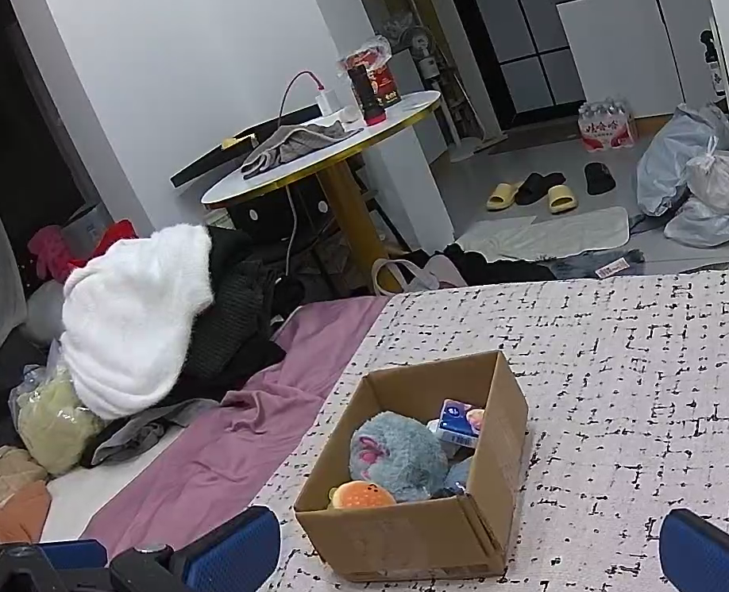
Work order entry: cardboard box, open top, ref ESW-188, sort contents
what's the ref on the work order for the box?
ESW-188

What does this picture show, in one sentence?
A cluttered room seen past blue gripper fingers, with an open cardboard box of small items in front and clothes, a table and slippers behind it.

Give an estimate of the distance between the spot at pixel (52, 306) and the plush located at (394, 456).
About 236.0 cm, straight-line.

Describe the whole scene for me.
An open cardboard box holding a fuzzy blue-grey item, a small orange item and a blue packet sits on a white surface with black markings. Clothes and a fluffy white item are piled to the left, next to a mauve cloth. Behind them are a round-ended white table, slippers on a tiled floor and some full plastic bags.

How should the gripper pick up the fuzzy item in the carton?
Come in from above through the open top and squeeze it gently, since it looks soft.

